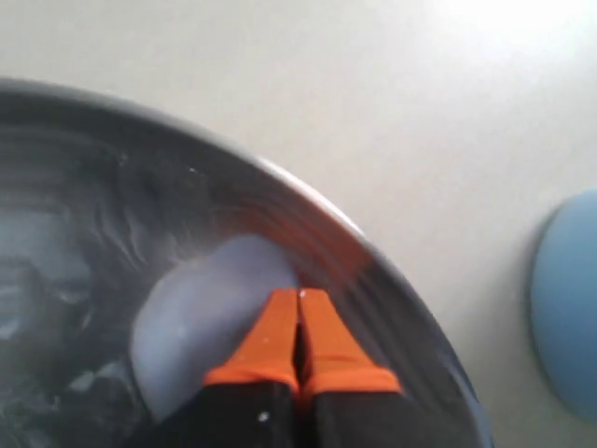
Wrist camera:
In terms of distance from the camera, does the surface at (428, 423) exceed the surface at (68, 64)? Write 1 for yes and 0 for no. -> 0
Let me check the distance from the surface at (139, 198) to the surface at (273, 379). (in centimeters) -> Approximately 6.2 cm.
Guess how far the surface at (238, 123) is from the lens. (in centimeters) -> Approximately 13.0 cm.
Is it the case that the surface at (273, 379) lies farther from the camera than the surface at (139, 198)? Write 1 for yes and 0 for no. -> 0
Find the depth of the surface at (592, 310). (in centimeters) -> Approximately 13.7 cm.
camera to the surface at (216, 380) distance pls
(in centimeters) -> Approximately 7.5 cm.
